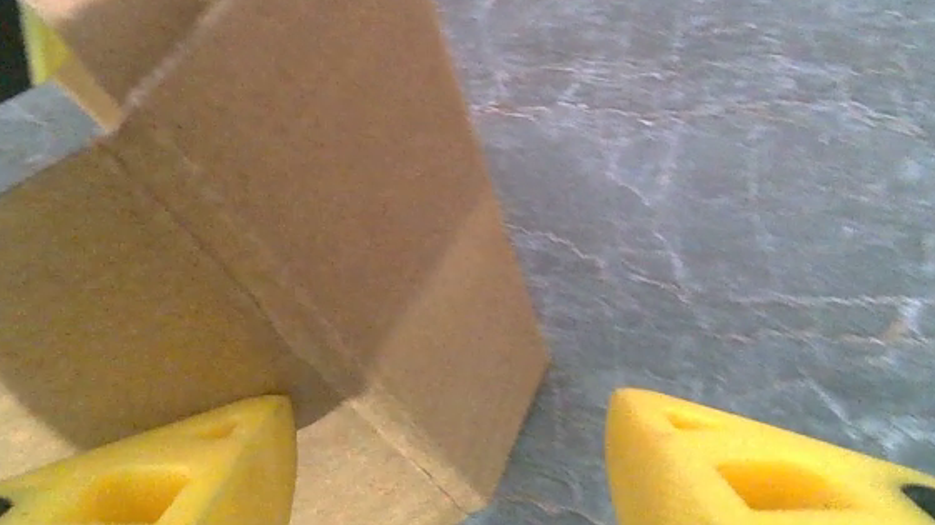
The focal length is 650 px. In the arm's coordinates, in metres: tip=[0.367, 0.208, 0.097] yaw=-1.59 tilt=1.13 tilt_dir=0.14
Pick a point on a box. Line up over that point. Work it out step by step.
Box: pixel (277, 224)
Spot straight below the gripper: (553, 517)
Error right in the picture ≈ -0.008 m
Error up in the picture ≈ 0.013 m
Picture right, in the arm's axes = (cos(yaw), sin(yaw)) = (cos(-1.59), sin(-1.59)) = (-0.019, -1.000)
Picture up, in the arm's axes = (-sin(yaw), cos(yaw)) = (1.000, -0.019)
Move = error right * picture right + error up * picture up = -0.008 * (-0.019, -1.000) + 0.013 * (1.000, -0.019) = (0.013, 0.008) m
Target = tip + move = (0.367, 0.208) + (0.013, 0.008) = (0.380, 0.216) m
Length of the move = sqrt(0.013^2 + 0.008^2) = 0.015 m
Lined up before the move (within 0.02 m)? 0.015 < 0.02, so yes
